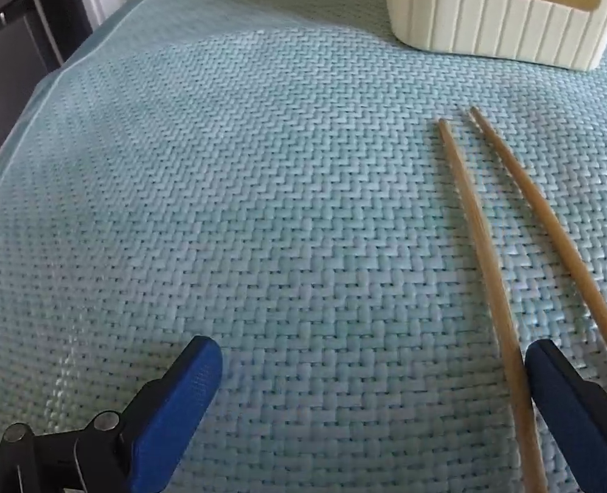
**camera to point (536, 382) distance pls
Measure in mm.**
92 mm

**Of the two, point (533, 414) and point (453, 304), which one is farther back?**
point (453, 304)

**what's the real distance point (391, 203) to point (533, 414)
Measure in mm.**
95 mm

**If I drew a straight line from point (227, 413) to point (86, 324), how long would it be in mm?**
72 mm

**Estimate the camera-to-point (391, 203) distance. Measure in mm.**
146 mm

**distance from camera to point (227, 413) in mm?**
110 mm

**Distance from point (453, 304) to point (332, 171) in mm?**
76 mm

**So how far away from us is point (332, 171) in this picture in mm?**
159 mm

